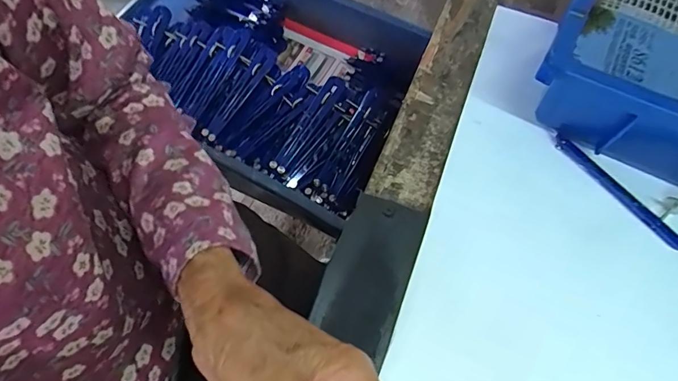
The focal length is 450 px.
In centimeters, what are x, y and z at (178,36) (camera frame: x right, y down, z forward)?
(-18.8, -18.1, 52.7)

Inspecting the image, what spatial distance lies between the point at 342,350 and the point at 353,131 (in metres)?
0.308

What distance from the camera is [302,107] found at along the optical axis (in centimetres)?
48.4

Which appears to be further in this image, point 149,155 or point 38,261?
point 149,155

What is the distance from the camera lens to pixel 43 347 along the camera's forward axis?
20.8cm

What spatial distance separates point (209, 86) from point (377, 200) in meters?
0.291

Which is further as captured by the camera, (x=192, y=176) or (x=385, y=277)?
(x=385, y=277)

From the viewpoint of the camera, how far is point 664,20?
41.3cm

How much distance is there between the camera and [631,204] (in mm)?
328

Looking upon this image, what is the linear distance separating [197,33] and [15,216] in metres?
0.386

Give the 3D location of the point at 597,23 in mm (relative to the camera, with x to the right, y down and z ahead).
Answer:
(235, -152, 407)

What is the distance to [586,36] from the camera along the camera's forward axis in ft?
1.320

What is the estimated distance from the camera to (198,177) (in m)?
0.253

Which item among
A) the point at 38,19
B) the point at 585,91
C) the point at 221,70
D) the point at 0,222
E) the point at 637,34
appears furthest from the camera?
the point at 221,70

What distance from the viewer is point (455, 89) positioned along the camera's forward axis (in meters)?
0.379

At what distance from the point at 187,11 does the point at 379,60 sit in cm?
28.5

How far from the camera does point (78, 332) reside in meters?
0.220

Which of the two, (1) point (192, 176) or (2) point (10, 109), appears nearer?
(2) point (10, 109)

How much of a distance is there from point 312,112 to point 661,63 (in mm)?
323

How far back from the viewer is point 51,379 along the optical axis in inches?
8.95

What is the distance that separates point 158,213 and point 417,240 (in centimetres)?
16.4

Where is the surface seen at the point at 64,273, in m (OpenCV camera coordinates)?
(-0.122, 0.037, 0.199)

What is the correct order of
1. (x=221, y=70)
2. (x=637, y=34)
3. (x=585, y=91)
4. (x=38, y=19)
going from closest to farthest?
(x=38, y=19), (x=585, y=91), (x=637, y=34), (x=221, y=70)
